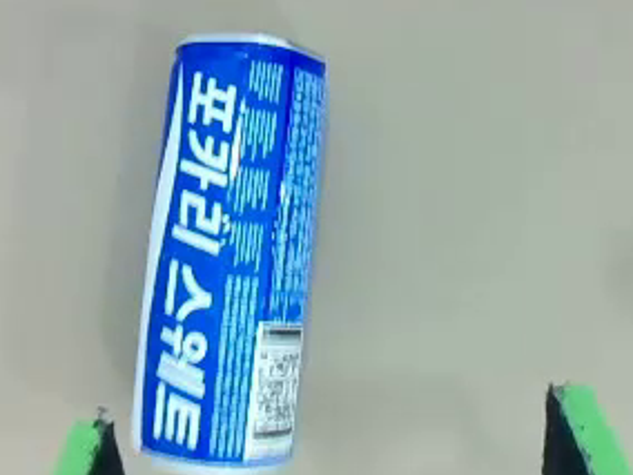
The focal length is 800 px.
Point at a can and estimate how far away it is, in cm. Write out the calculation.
Location: (230, 257)
Edges: (208, 473), (252, 36)
Apparent size = √((252 - 208)² + (473 - 36)²) = 439 px
True size ≈ 12.9 cm
Depth = focal length × true size / apparent size = 800 × 12.9 / 439 = 23.5 cm
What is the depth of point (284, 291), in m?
0.234
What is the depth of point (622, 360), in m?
0.300
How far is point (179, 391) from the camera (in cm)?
22.2
